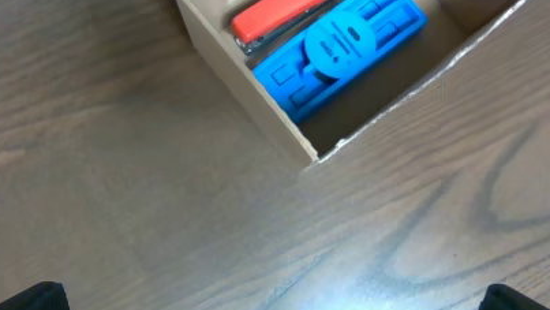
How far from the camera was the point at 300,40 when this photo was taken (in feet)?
1.09

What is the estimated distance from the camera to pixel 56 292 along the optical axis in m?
0.09

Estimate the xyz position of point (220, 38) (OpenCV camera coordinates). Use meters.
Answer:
(-0.032, -0.068, 0.259)

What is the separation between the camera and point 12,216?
0.33 m

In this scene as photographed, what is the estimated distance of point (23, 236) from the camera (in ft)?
1.09

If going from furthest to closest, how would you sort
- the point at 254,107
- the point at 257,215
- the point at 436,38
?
1. the point at 436,38
2. the point at 257,215
3. the point at 254,107

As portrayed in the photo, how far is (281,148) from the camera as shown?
349 millimetres

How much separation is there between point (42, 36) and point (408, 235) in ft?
1.09

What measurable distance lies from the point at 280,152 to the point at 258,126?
2.7cm

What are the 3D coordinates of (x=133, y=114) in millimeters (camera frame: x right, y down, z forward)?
(-112, -32, 348)

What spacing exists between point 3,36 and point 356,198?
0.31 meters

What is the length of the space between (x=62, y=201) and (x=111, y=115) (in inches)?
2.98

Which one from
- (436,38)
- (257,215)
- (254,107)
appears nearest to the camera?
(254,107)

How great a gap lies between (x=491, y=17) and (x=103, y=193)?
318 mm

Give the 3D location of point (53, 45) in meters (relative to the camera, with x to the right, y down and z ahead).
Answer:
(-0.178, -0.088, 0.353)

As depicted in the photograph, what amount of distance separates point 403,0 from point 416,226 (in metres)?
0.18

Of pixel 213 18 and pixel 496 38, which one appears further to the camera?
pixel 496 38

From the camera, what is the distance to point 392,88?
358 mm

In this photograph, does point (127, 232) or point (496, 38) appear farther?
point (496, 38)

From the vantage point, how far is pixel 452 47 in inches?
14.35

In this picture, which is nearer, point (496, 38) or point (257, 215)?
point (257, 215)

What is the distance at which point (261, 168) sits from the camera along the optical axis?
34.7 cm

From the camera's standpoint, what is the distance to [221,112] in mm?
351
